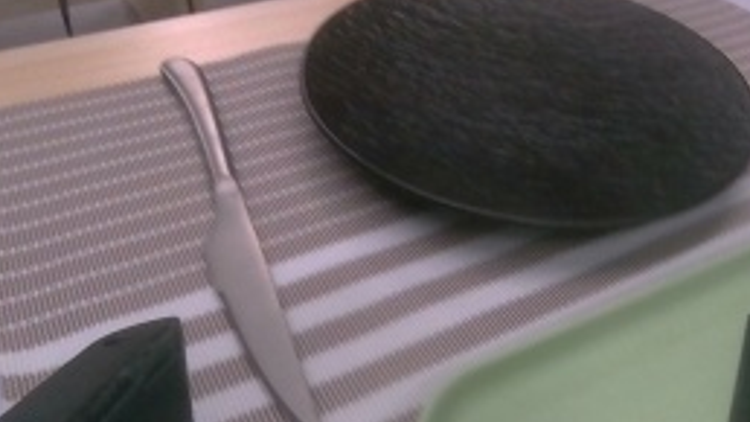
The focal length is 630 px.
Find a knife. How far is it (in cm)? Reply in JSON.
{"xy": [236, 269], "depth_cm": 23.2}
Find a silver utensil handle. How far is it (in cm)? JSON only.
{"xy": [181, 74], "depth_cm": 30.8}
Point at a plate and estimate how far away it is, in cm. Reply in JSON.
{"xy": [527, 103], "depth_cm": 29.8}
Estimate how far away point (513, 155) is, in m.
0.268
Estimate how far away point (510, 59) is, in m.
0.319
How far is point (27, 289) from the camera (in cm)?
22.4
